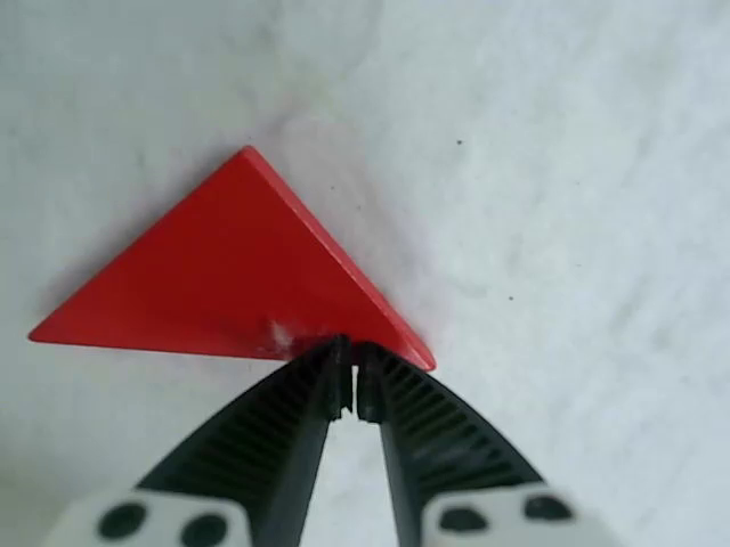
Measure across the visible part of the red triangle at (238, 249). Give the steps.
Real size ~ 4.8 cm
Edge pixels: (231, 355), (246, 147)
Size in pixels = sqrt((246 - 231)**2 + (355 - 147)**2) = 209 px
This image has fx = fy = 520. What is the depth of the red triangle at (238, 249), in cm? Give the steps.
Depth = focal length * real size / size in pixels = 520 * 4.8 / 209 = 11.9 cm
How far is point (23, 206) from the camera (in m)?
0.117
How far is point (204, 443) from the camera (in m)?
0.089
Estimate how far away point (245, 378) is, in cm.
13.2
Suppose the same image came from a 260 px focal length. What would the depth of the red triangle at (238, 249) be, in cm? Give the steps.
Depth = focal length * real size / size in pixels = 260 * 4.8 / 209 = 6.0 cm
